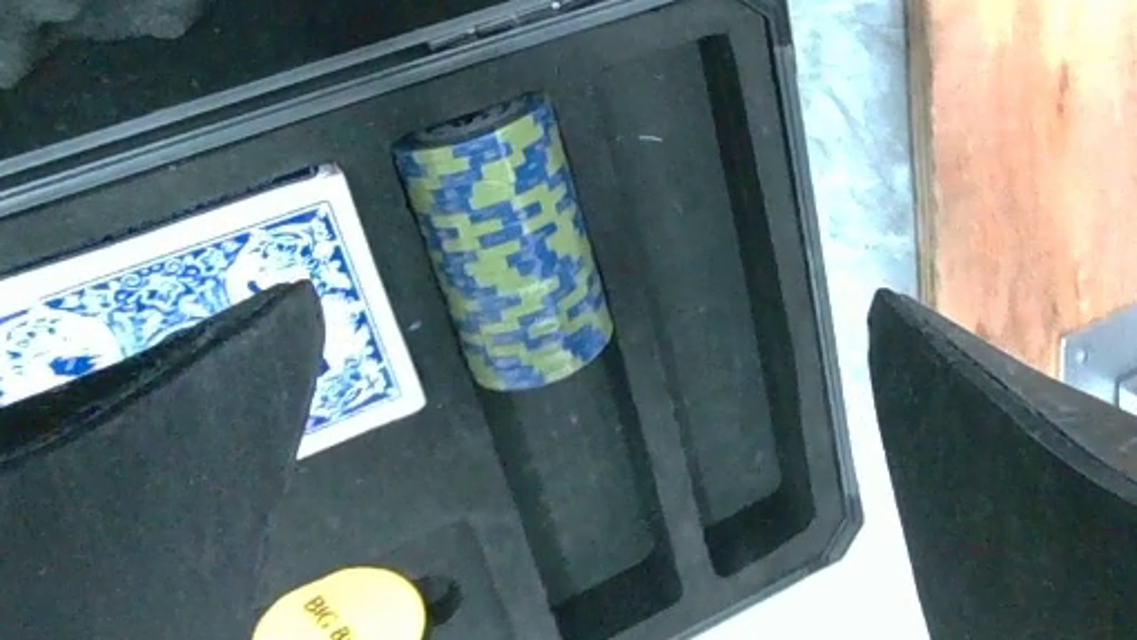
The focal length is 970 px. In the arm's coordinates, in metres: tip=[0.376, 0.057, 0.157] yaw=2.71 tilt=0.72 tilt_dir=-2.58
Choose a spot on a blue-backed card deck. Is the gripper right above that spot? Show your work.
Blue-backed card deck: at (45, 324)
Spot straight below the gripper: (455, 178)
Offset right in the image ≈ -0.086 m
Offset up in the image ≈ -0.024 m
Image right, in the arm's axes = (cos(yaw), sin(yaw)) = (cos(2.71), sin(2.71)) = (-0.908, 0.418)
Image up, in the arm's axes = (-sin(yaw), cos(yaw)) = (-0.418, -0.908)
Move = offset right × image right + offset up × image up = -0.086 × (-0.908, 0.418) + (-0.024) × (-0.418, -0.908) = (0.088, -0.014) m
New position = tip + move = (0.376, 0.057) + (0.088, -0.014) = (0.464, 0.043) m
Length of the move = √(0.088² + (-0.014)²) = 0.089 m
Lined up (within 0.02 m)? 0.089 ≥ 0.02, so no
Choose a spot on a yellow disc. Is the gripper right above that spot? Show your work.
Yellow disc: at (339, 629)
Spot straight below the gripper: (455, 178)
Offset right in the image ≈ -0.032 m
Offset up in the image ≈ -0.139 m
Image right, in the arm's axes = (cos(yaw), sin(yaw)) = (cos(2.71), sin(2.71)) = (-0.908, 0.418)
Image up, in the arm's axes = (-sin(yaw), cos(yaw)) = (-0.418, -0.908)
Move = offset right × image right + offset up × image up = -0.032 × (-0.908, 0.418) + (-0.139) × (-0.418, -0.908) = (0.087, 0.113) m
New position = tip + move = (0.376, 0.057) + (0.087, 0.113) = (0.463, 0.170) m
Length of the move = √(0.087² + 0.113²) = 0.143 m
Lined up (within 0.02 m)? 0.143 ≥ 0.02, so no
